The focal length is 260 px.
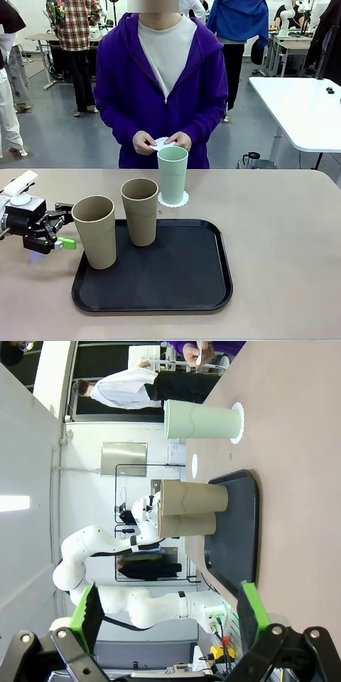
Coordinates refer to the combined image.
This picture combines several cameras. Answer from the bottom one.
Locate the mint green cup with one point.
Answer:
(202, 420)

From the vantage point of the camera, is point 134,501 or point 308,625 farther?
point 134,501

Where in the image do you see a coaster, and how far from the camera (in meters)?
[240,420], 0.519 meters

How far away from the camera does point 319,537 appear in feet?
0.91

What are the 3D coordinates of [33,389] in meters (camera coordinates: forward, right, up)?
(3.688, -2.356, 2.146)

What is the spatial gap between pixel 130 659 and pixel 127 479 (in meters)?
3.43

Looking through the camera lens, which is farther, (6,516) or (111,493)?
(111,493)

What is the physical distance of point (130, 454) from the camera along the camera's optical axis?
4.21 m

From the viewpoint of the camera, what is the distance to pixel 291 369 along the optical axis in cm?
31.1

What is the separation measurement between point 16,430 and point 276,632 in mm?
3174

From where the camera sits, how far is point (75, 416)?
4.09m

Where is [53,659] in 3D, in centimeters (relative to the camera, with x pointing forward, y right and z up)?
(8.6, -4.8, -6.1)

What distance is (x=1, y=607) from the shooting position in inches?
84.80

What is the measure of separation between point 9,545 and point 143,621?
229.5 centimetres

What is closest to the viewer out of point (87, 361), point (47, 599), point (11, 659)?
point (11, 659)

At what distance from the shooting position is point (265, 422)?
41.2 cm

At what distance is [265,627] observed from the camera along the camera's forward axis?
3.67 inches

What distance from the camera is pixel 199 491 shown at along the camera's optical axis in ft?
1.95

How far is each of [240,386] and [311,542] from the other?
375 mm
